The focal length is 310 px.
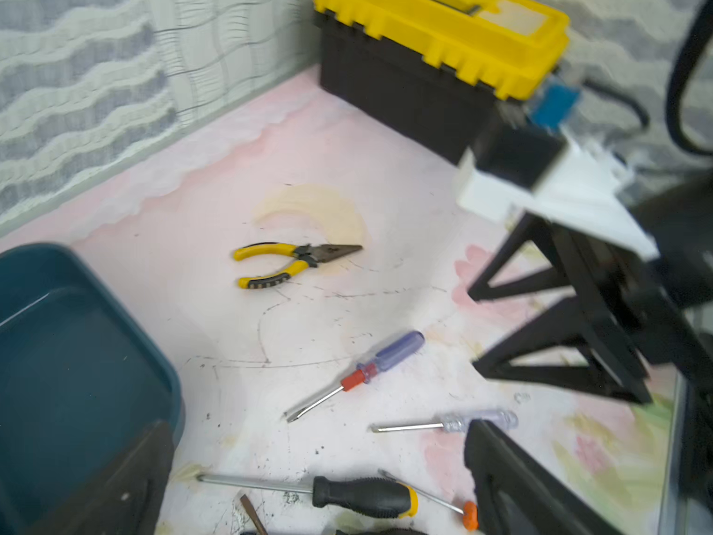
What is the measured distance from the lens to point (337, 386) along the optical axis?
1.061 feet

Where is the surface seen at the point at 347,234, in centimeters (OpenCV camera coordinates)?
(-1.5, -4.3, 43.2)

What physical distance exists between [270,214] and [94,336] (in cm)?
23.9

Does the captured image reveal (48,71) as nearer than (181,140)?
Yes

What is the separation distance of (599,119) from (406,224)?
0.398 meters

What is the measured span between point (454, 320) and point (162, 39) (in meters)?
0.526

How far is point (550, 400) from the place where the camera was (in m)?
0.368

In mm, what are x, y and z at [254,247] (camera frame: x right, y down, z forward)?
(-127, -23, 376)

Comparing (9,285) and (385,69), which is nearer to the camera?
(9,285)

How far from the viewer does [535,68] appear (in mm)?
421

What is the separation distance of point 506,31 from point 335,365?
0.434 meters

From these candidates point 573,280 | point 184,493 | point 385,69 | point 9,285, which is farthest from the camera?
point 385,69

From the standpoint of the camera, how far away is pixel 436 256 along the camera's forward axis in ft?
1.451

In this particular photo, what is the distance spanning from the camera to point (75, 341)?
0.927 feet

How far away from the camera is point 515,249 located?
246 millimetres

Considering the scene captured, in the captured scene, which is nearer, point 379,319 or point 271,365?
point 271,365

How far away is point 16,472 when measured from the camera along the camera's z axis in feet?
0.734

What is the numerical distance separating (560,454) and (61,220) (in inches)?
24.06

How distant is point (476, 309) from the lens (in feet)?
1.348

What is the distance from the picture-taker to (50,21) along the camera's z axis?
0.300 m

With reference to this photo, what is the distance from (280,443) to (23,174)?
44.4cm

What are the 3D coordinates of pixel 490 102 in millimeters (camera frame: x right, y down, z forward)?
(177, -209, 446)

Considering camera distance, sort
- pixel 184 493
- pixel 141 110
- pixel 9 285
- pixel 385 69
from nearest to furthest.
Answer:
pixel 184 493 → pixel 9 285 → pixel 141 110 → pixel 385 69
